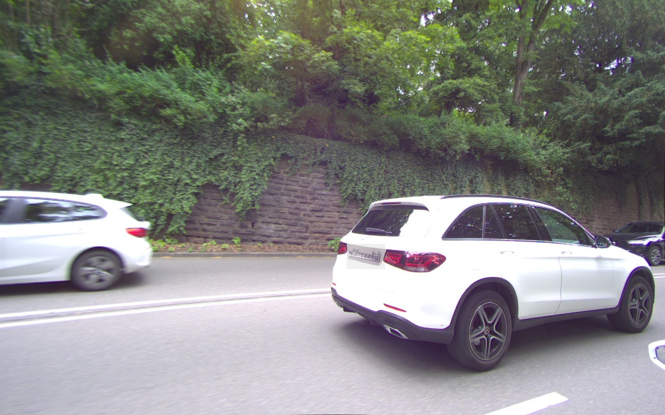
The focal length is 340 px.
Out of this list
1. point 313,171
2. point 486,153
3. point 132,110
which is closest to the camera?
point 132,110

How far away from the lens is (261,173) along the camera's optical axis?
35.6ft

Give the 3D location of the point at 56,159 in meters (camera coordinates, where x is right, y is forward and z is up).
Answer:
(-7.00, 8.57, 1.21)

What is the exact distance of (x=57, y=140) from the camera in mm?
8636

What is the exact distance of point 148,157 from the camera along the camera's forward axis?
948cm

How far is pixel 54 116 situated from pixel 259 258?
6237mm

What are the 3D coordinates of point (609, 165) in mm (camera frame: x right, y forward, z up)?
(14643, 18175, 2283)

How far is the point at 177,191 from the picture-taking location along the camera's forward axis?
9.78 m

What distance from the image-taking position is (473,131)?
14007 millimetres

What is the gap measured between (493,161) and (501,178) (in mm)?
832

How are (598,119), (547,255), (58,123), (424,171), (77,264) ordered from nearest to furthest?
1. (547,255)
2. (77,264)
3. (58,123)
4. (424,171)
5. (598,119)

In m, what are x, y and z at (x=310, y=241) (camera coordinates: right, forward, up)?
(-0.21, 2.93, -0.26)

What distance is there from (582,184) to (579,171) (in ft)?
2.20

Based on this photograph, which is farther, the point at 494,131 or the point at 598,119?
the point at 598,119

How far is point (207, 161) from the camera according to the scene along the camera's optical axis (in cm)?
1035

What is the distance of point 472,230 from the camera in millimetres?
3229

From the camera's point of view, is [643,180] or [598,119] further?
[643,180]

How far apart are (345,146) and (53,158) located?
326 inches

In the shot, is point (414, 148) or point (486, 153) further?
point (486, 153)

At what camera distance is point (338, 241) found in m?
2.77

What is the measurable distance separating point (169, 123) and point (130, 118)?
98cm

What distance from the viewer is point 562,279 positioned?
3802mm

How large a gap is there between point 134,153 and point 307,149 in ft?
16.9
